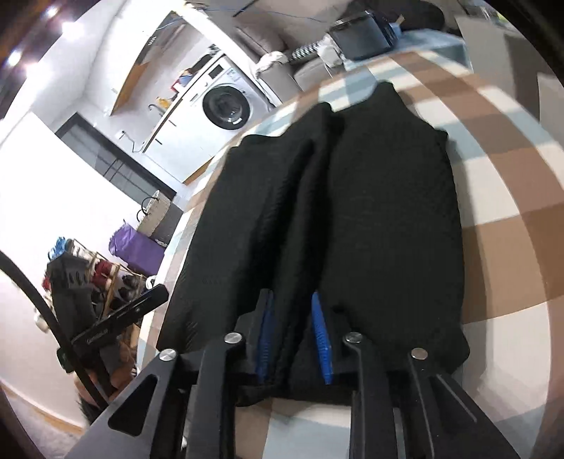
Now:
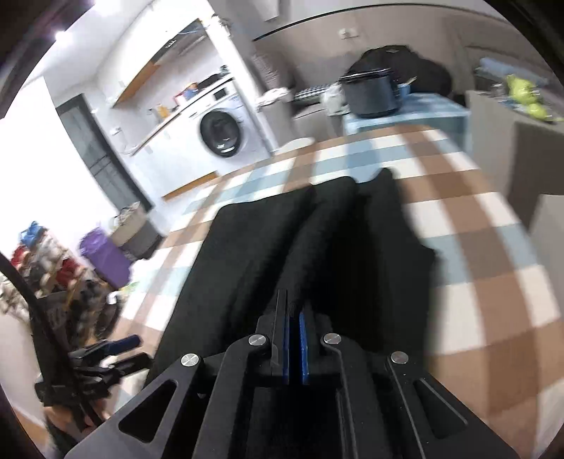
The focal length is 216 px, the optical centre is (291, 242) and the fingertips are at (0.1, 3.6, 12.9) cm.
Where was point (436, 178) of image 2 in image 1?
[436, 83]
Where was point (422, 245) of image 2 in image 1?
[432, 129]
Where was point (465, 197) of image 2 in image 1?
[466, 93]
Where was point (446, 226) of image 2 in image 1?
[452, 115]
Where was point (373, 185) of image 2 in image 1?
[376, 97]
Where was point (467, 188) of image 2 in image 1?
[467, 86]
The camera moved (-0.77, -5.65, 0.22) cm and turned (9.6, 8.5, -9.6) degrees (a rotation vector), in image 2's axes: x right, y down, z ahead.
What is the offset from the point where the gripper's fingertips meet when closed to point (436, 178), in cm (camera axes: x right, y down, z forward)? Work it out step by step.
Match in image 1: (436, 83)
Lens distortion: too large to triangulate
Depth ≈ 23.5 cm
Right of the camera ≈ 19.9 cm
Down from the camera ≈ -8.8 cm
Offset = (right, down, depth) - fingertips = (19.9, -8.8, 23.5) - (0.1, 3.6, 12.9) = (19.8, -12.4, 10.6) cm
Between the fingers? no
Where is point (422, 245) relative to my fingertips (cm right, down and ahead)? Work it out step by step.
Match in image 1: (432, 129)
Lens distortion: too large to triangulate
Depth ≈ 18.4 cm
Right of the camera ≈ 13.0 cm
Down from the camera ≈ 0.2 cm
Offset = (right, down, depth) - fingertips = (13.0, 0.2, 18.4) - (0.1, 3.6, 12.9) = (12.9, -3.4, 5.5) cm
Between the fingers? no
